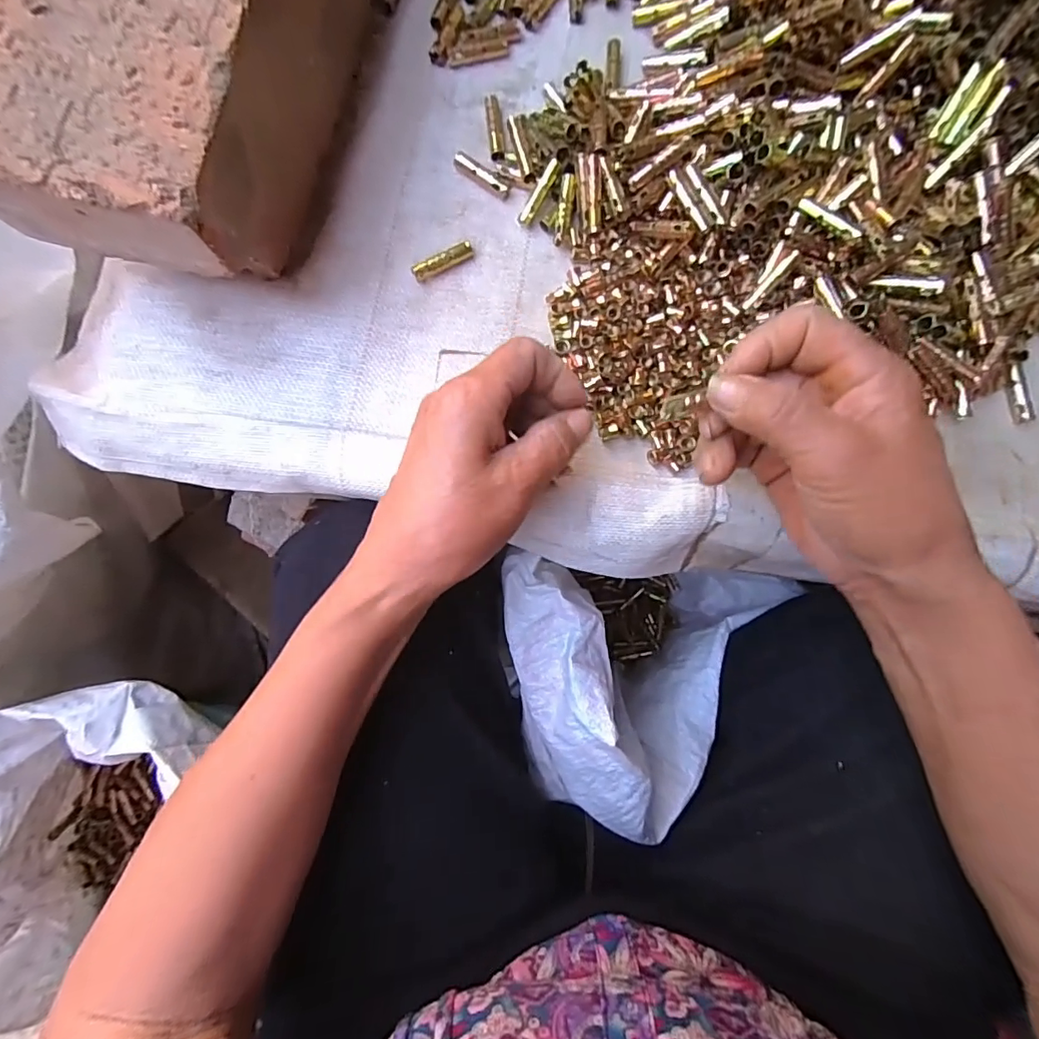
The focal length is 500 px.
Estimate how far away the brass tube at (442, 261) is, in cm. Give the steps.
Opposite edges: (413, 276), (473, 247)
Actual size ≈ 4.2 cm
Size in the image = √((473 − 413)² + (276 − 247)²) = 67 px
Distance = focal length × actual size ÷ size in the image = 500 × 4.2 ÷ 67 = 31.3 cm
